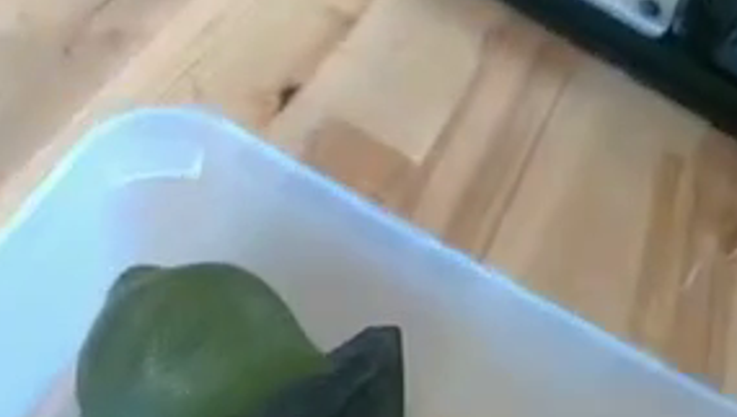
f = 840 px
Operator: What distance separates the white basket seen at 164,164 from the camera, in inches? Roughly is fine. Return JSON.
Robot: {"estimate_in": 7}
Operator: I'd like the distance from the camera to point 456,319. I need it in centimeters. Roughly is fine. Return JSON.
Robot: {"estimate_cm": 24}
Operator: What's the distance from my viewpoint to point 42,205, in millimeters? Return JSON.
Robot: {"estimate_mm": 163}
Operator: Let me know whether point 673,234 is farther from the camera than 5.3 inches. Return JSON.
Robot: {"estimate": true}
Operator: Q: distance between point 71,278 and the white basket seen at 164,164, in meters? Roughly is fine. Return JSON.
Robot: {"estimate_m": 0.03}
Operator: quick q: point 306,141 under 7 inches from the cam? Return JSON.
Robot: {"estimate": false}
